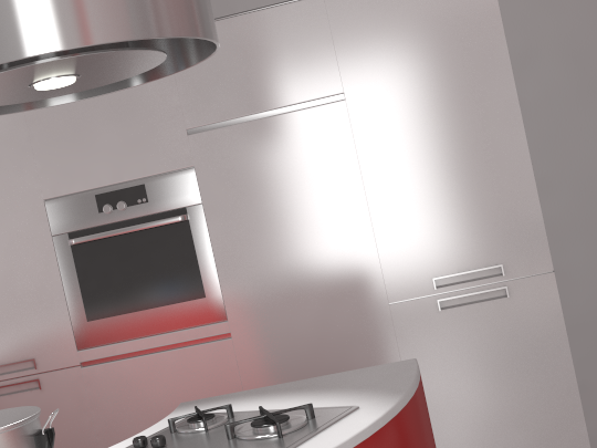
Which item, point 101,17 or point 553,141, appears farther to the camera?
point 553,141

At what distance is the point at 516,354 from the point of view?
3679mm

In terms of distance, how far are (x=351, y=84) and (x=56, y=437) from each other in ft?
5.76

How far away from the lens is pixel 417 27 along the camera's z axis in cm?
364

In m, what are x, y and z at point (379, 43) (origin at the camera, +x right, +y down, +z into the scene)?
(0.29, -0.66, 3.64)

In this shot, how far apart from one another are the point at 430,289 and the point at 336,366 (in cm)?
45

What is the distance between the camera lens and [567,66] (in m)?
3.63

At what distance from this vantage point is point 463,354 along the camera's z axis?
368cm

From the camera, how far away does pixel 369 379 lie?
2329 mm

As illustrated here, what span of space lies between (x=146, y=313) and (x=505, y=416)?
138 cm

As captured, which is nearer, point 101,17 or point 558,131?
point 101,17

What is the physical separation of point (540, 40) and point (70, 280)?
76.5 inches

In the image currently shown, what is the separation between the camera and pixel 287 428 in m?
1.96

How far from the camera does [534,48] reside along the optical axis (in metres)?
3.63

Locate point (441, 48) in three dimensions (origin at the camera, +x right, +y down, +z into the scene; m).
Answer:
(0.51, -0.64, 3.64)

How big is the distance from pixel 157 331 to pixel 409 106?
126 centimetres

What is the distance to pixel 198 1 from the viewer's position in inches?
68.3

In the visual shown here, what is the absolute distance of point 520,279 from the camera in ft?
12.0

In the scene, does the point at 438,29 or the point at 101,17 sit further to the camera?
the point at 438,29

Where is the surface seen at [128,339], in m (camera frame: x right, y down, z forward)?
(-0.65, 0.44, 3.71)

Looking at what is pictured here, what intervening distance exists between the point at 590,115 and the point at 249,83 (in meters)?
1.23
